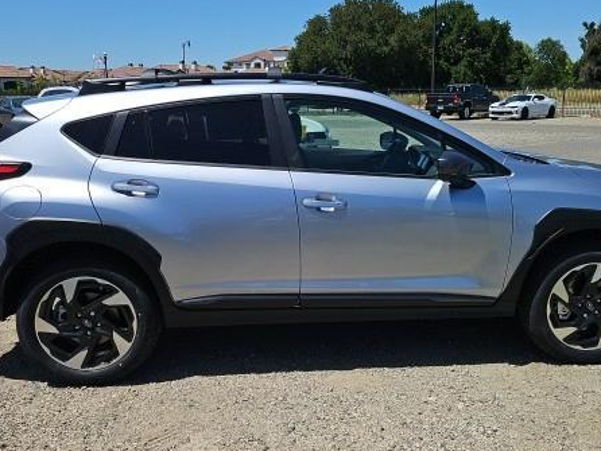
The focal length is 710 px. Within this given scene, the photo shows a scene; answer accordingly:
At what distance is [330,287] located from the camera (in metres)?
4.04

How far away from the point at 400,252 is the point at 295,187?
2.29 ft

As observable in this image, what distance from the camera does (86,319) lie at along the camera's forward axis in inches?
159

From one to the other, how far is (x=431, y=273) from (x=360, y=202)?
0.60 m

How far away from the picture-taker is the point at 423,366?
427 centimetres

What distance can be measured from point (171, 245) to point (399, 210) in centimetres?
127

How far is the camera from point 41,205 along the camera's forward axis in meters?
3.90

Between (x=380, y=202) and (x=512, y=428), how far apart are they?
137 cm

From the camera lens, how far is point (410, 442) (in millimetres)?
3386

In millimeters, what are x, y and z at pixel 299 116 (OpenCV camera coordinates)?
(-3, -638, 4167)

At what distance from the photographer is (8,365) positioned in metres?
4.45

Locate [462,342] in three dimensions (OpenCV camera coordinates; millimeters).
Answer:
(1073, 774, 4655)

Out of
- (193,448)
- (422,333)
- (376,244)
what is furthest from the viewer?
(422,333)

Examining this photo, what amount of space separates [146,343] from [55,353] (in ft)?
1.64

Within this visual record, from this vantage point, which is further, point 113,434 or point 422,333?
point 422,333

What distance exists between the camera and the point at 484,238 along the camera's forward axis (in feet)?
13.2

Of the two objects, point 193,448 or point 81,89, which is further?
point 81,89

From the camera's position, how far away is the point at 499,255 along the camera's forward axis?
13.3 ft

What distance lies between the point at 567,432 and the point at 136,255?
241 cm

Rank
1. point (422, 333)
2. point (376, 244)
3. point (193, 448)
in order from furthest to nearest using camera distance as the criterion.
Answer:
point (422, 333), point (376, 244), point (193, 448)

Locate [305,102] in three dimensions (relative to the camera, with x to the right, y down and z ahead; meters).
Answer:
(0.03, -0.72, 4.15)

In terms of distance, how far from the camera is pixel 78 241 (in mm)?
3929
